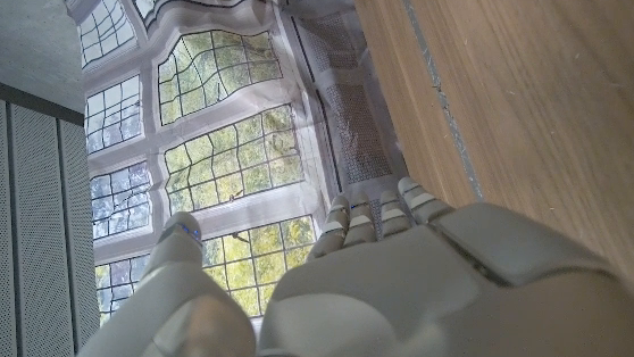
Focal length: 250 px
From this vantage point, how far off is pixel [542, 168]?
186 mm

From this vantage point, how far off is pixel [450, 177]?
346 mm

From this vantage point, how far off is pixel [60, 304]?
1136 mm

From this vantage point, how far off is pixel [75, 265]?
1230 mm

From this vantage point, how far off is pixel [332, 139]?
541 mm

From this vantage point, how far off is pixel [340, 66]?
599 mm

